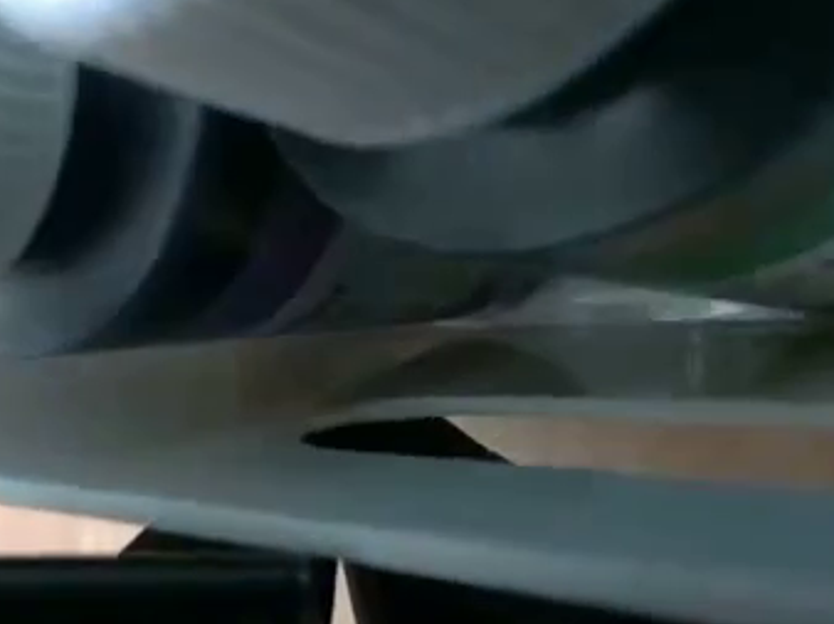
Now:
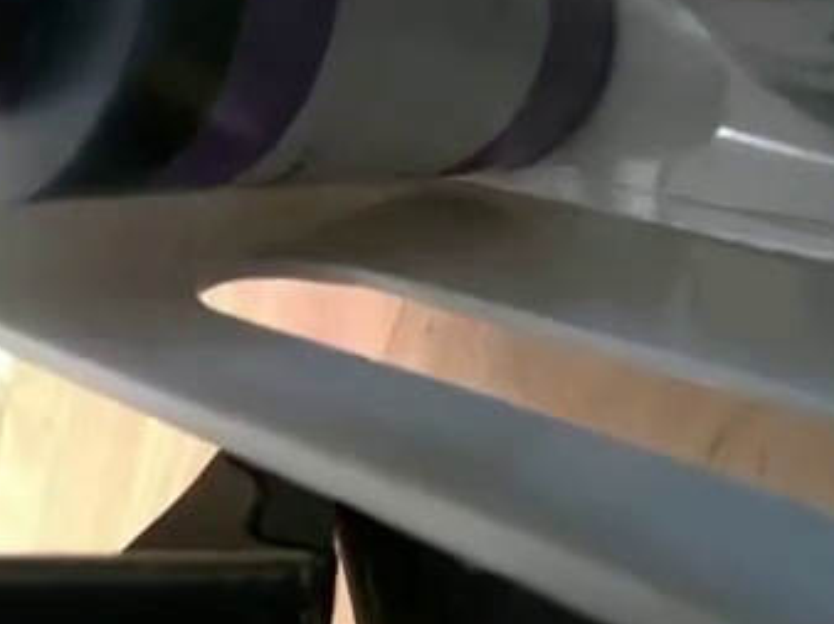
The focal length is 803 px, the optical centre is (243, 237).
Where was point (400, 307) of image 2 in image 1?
hidden
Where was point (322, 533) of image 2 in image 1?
on the gripper
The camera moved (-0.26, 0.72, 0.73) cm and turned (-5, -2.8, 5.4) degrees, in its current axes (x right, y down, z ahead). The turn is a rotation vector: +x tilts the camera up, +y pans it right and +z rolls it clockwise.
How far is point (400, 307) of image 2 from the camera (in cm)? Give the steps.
Match in image 1: hidden, so can't triangulate
Depth: about 12.8 cm
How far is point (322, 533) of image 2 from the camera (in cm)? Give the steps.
Match in image 1: it moves with the camera, so can't triangulate
Depth: about 6.1 cm
